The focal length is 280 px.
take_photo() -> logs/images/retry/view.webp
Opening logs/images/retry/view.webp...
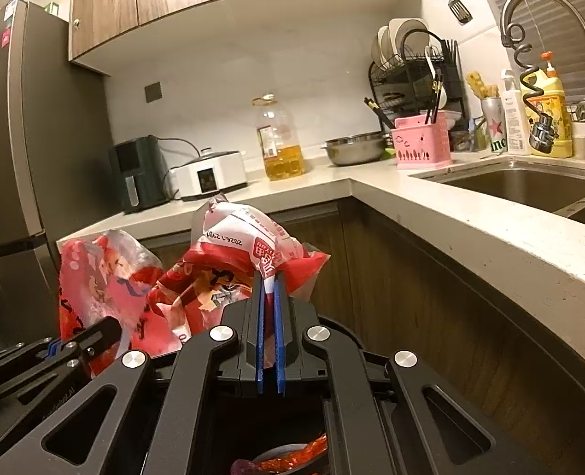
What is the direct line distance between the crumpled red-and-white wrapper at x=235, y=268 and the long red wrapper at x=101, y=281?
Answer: about 11.3 cm
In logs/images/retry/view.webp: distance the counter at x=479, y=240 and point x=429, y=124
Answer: about 47.5 cm
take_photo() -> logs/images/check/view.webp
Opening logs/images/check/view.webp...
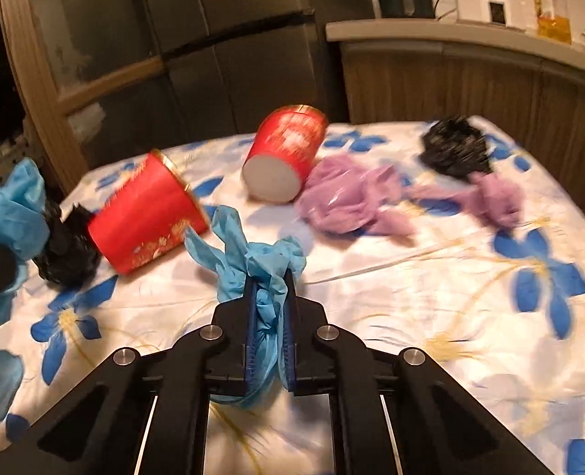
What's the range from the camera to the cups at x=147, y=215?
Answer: about 18.3 cm
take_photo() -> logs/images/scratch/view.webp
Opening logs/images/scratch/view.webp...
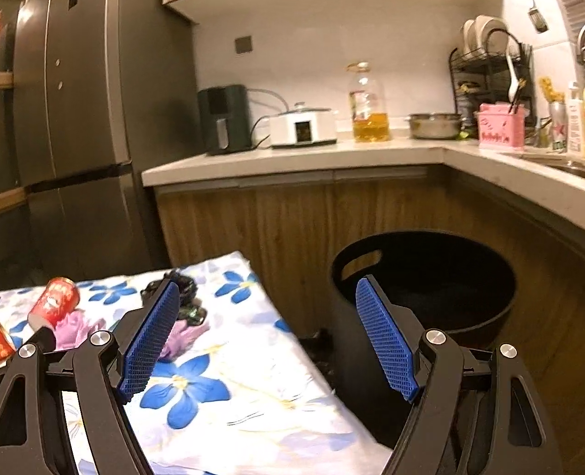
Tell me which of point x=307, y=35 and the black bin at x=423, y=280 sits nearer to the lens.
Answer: the black bin at x=423, y=280
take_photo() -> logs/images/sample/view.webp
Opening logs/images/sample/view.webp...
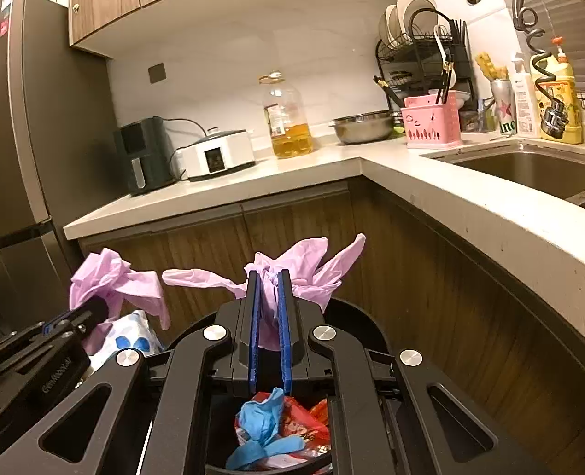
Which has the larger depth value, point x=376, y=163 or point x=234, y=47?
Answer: point x=234, y=47
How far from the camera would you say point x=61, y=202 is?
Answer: about 72.7 cm
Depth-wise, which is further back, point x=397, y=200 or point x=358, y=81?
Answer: point x=358, y=81
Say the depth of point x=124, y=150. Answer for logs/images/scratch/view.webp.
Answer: about 76.0 cm
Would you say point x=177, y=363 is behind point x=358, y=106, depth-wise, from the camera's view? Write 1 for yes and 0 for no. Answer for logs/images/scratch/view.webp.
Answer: 0
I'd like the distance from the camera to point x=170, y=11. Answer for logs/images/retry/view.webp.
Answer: about 71.0 cm
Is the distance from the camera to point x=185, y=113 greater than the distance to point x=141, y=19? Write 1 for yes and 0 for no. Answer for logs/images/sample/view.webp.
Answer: 1
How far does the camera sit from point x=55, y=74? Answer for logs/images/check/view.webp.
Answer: about 64.0 cm
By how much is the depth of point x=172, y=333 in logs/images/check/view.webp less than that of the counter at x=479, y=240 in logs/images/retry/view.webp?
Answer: 6.0 cm
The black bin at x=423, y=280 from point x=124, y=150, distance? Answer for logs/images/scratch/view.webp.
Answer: about 89.7 cm
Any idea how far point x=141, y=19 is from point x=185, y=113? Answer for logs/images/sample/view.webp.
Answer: about 50.7 cm
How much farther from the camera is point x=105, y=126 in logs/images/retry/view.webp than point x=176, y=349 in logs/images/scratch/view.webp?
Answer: 79.6 cm
